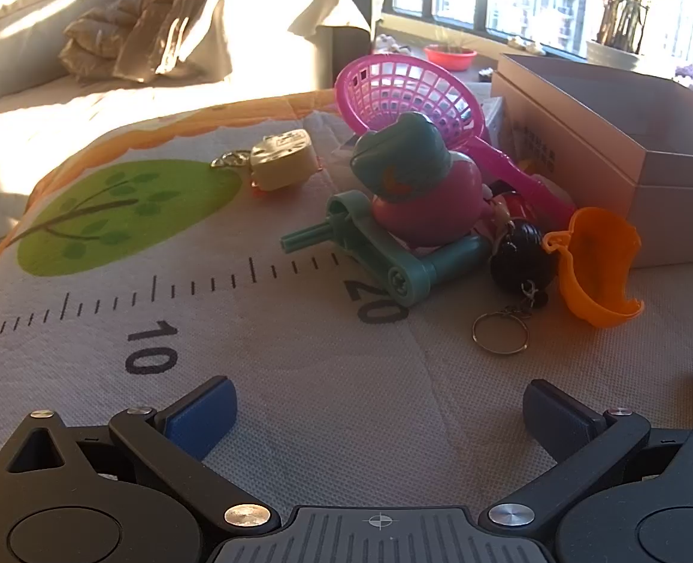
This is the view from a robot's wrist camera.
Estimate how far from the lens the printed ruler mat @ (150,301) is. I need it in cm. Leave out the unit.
19.7
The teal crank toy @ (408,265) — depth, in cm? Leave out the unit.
18.3
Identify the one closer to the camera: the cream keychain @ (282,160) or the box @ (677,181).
box
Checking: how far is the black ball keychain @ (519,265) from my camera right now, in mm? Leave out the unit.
175
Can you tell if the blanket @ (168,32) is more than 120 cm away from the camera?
No.
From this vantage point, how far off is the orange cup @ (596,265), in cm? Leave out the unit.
18.4
